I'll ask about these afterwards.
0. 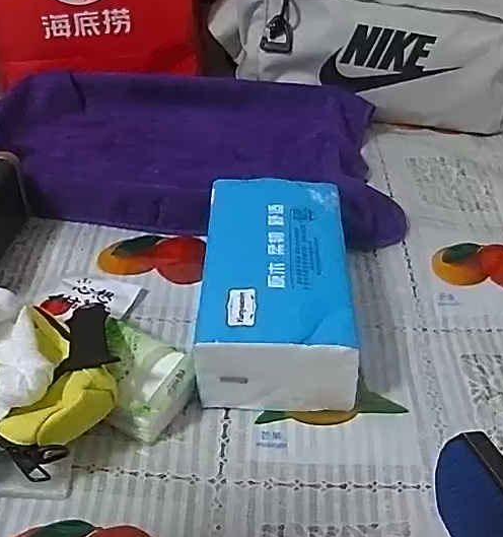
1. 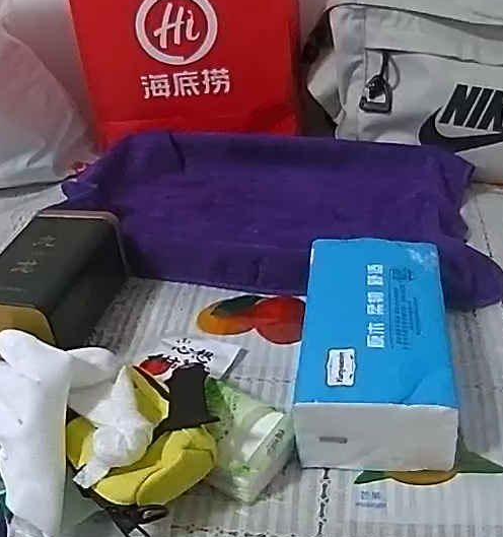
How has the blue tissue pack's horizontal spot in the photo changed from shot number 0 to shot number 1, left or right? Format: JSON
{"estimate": "right"}
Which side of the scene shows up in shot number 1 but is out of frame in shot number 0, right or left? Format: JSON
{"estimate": "left"}
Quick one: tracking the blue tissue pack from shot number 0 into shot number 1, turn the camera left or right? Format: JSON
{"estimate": "right"}
